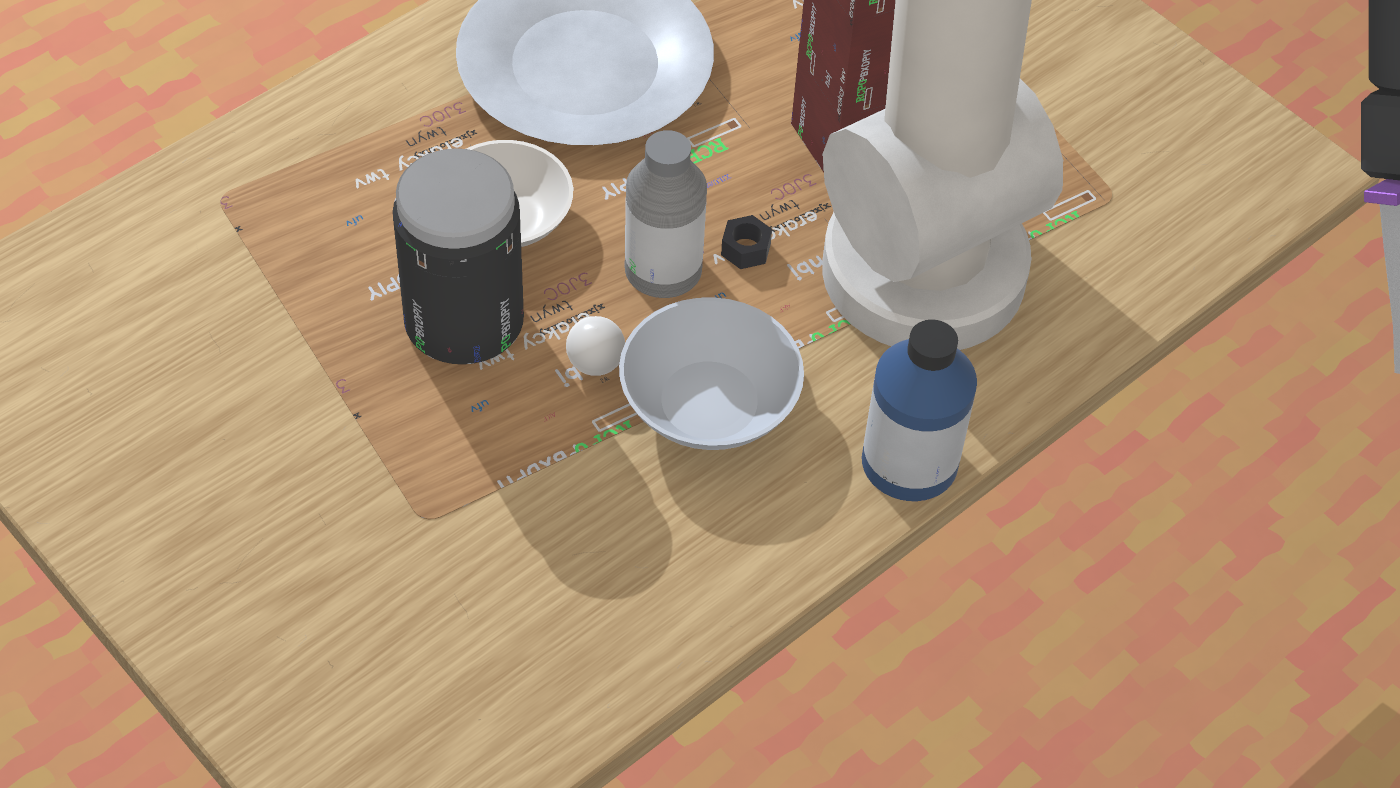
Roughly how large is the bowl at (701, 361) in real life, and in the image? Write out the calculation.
Real size: about 11.2 cm
Edges: (653, 313), (769, 430)
Size in the image = sqrt((769 - 653)^2 + (430 - 313)^2) = 165 px
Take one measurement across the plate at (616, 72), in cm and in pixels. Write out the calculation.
Real size: about 18.5 cm
Edges: (459, 72), (710, 72)
Size in the image = 710 - 459 = 251 px
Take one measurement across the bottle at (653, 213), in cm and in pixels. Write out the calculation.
Real size: about 5.3 cm
Edges: (625, 212), (705, 215)
Size in the image = sqrt((705 - 625)^2 + (215 - 212)^2) = 80 px
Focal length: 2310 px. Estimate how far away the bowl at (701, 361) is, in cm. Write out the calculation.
Distance from the camera = focal length * real size / size in the image = 2310 * 11.2 / 165 = 156.8 cm
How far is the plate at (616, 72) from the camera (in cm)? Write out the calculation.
Distance from the camera = focal length * real size / size in the image = 2310 * 18.5 / 251 = 170.3 cm
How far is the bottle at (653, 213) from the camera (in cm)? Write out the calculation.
Distance from the camera = focal length * real size / size in the image = 2310 * 5.3 / 80 = 153.0 cm
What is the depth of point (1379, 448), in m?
2.399
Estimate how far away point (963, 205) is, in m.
1.479
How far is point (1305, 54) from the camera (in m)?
2.736
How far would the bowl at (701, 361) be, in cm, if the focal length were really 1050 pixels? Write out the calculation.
Distance from the camera = focal length * real size / size in the image = 1050 * 11.2 / 165 = 71.3 cm
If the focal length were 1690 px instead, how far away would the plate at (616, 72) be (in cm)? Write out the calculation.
Distance from the camera = focal length * real size / size in the image = 1690 * 18.5 / 251 = 124.6 cm
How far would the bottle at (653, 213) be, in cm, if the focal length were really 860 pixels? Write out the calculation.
Distance from the camera = focal length * real size / size in the image = 860 * 5.3 / 80 = 57.0 cm
